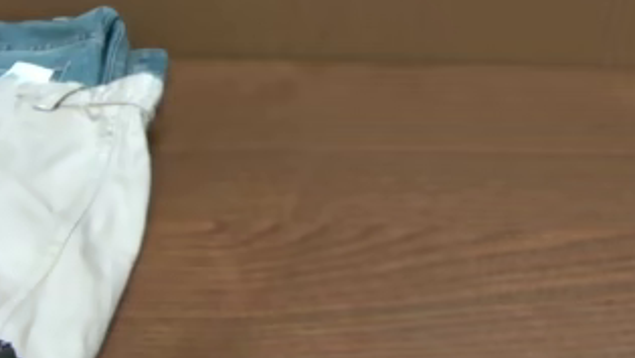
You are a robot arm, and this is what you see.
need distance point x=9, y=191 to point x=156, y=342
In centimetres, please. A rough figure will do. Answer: 13 cm.
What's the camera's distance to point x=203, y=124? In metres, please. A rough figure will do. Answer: 0.52 m.
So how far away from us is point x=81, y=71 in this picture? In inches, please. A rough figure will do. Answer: 20 in.
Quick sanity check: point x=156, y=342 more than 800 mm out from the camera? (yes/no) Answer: No.
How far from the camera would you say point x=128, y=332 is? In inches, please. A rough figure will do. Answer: 13 in.
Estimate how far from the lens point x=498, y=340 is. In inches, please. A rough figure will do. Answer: 13 in.
